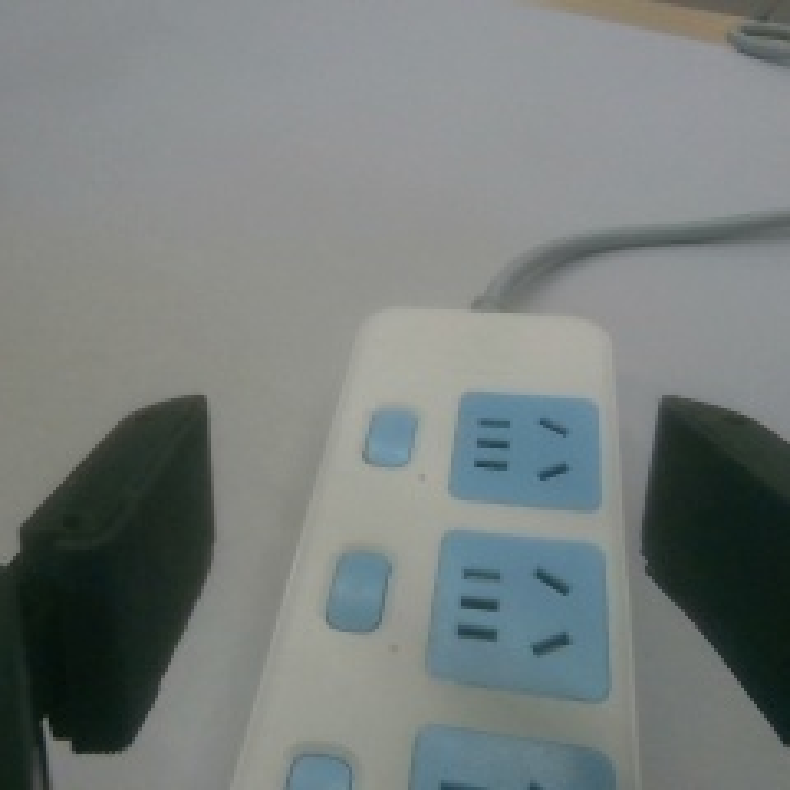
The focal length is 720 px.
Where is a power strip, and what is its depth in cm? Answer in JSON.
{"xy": [449, 676], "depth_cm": 13.5}
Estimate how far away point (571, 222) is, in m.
0.278
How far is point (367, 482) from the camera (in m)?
0.168
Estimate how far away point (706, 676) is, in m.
0.161
